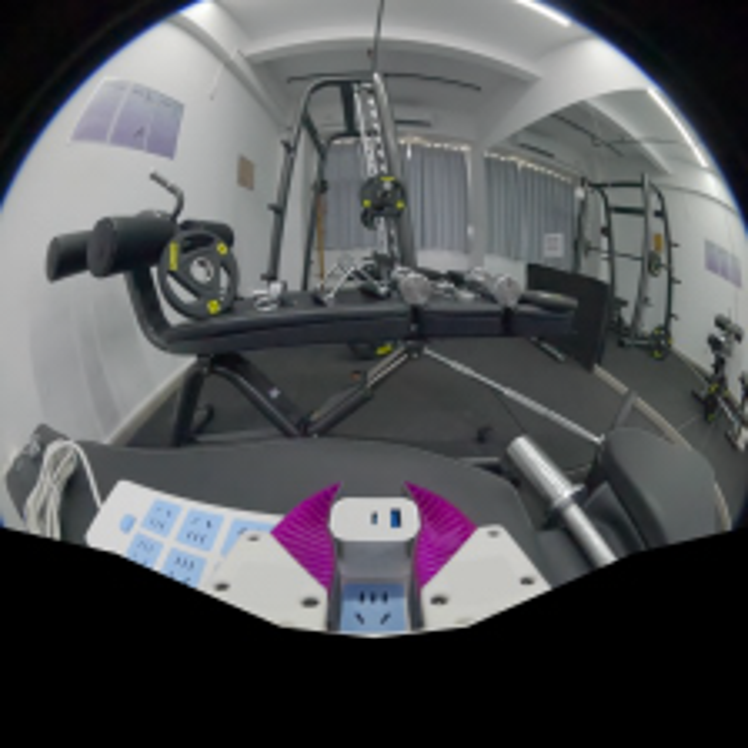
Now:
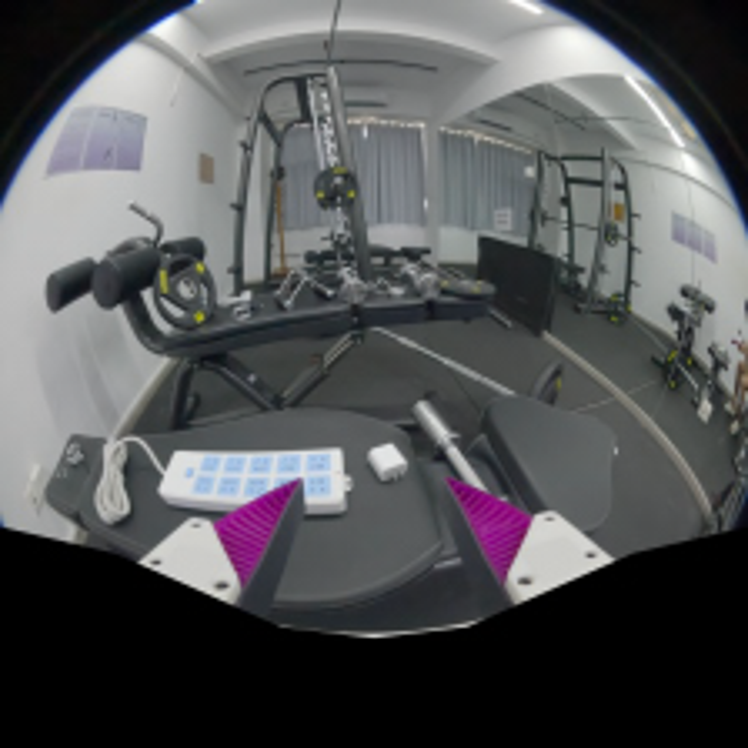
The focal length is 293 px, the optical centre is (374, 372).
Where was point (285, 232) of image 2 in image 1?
[325, 251]
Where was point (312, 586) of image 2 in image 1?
out of view
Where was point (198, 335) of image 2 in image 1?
[209, 326]
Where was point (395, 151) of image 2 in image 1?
[440, 174]
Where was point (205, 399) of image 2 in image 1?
[219, 412]
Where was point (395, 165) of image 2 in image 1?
[440, 188]
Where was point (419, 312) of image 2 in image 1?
[493, 322]
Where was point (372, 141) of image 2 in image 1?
[416, 163]
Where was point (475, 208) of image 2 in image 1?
[520, 237]
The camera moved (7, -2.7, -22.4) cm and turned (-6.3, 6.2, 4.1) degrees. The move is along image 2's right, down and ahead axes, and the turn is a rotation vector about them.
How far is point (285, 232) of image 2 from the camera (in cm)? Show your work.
Same point in image 1: (325, 251)
Lens distortion: too large to triangulate
Estimated depth ≈ 398.4 cm
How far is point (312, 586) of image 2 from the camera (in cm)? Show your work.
Same point in image 1: out of view, so can't triangulate
Estimated depth ≈ 26.7 cm
